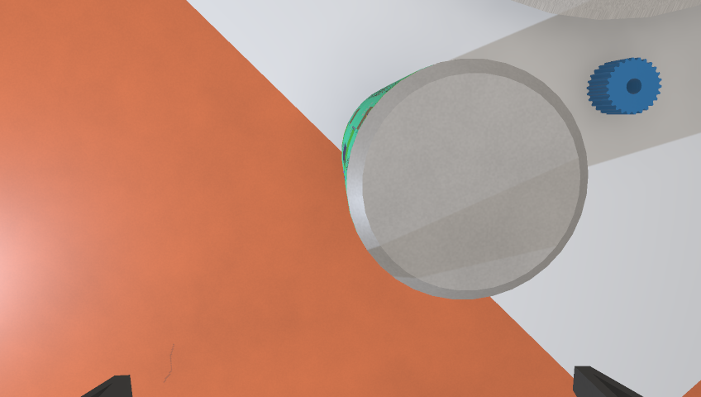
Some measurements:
side shift to align with the gear ... 11.9 centimetres right
hand lateral shift for the can ... 3.0 centimetres right
required lateral move for the point at 194,153 ... Left
lateral correction for the point at 646,361 ... 15.7 centimetres right
lateral move to align with the point at 18,320 ... 16.7 centimetres left
